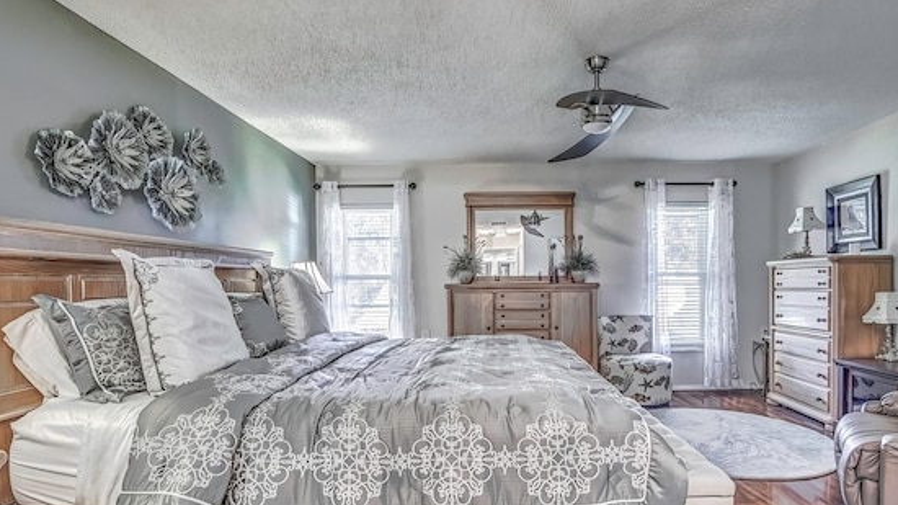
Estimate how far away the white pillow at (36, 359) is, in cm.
201.0
